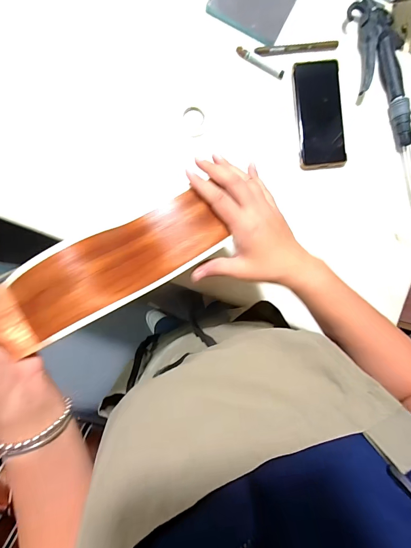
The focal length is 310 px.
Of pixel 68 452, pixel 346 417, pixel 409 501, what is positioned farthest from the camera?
pixel 68 452

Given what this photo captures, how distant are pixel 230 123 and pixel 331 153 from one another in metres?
0.17

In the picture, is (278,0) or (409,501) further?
(278,0)

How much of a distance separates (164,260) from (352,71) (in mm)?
473

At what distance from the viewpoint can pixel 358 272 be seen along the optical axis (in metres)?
0.52

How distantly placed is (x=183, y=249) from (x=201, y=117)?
291 mm

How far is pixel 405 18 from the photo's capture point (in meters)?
0.50

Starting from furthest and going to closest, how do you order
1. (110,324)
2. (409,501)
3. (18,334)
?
(110,324) → (18,334) → (409,501)

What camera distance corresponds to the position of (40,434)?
9.77 inches

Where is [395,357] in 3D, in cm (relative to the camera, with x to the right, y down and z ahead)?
(18.6, 8.1, 30.5)

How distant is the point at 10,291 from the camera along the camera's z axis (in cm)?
24.0

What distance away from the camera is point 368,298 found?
51.7 cm

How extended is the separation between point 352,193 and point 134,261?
0.40 metres

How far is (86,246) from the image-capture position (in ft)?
0.79

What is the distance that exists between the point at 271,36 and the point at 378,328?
1.558 ft

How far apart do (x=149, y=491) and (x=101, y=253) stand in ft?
0.54

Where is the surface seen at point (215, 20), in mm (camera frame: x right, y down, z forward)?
(16, -394, 484)

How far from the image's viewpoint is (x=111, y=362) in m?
1.16

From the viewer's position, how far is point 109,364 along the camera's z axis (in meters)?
1.16

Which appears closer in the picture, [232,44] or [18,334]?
[18,334]

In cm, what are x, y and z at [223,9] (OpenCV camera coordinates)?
(2.8, -40.6, 47.7)

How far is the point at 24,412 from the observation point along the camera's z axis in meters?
0.24

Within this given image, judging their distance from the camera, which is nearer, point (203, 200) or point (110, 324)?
point (203, 200)
